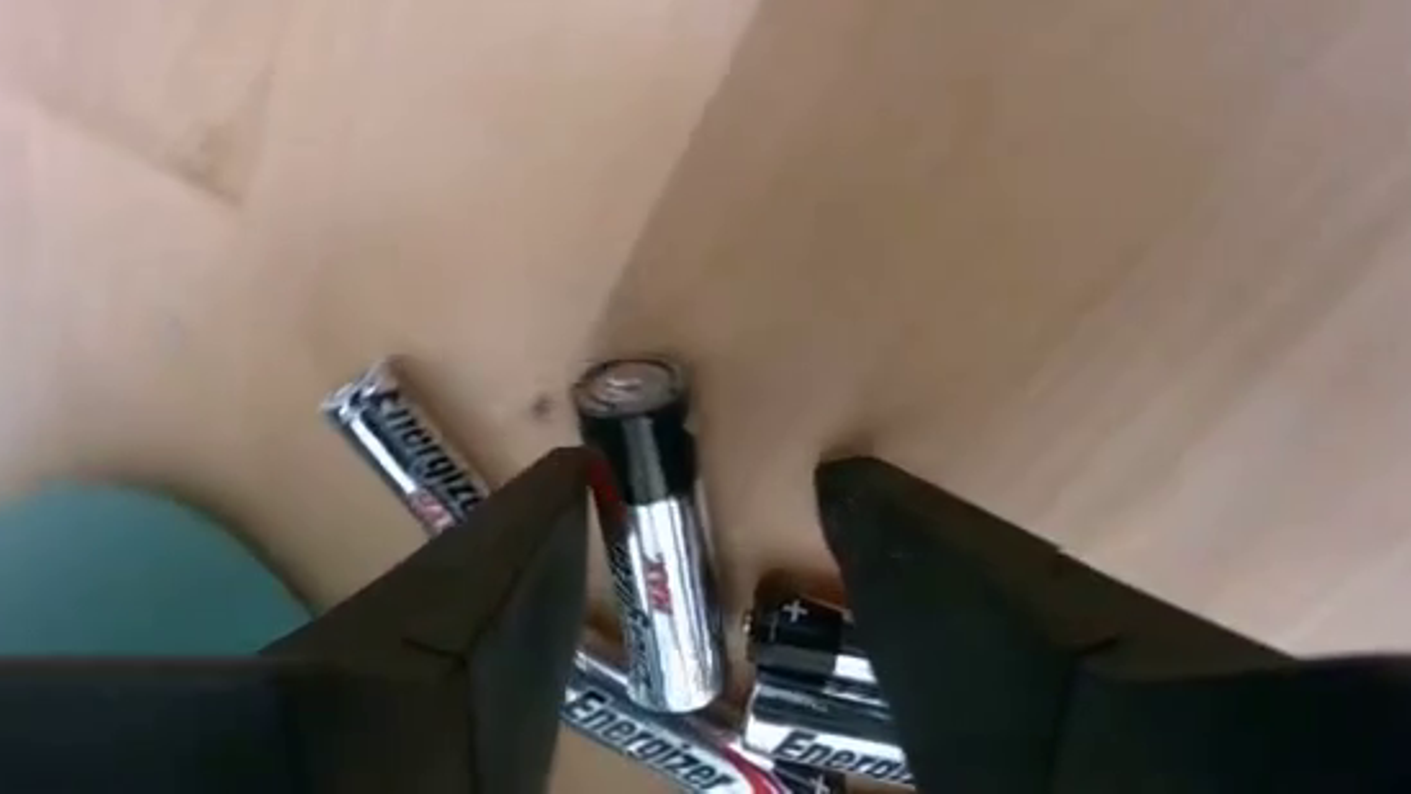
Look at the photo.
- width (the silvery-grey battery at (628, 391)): 1.2 centimeters
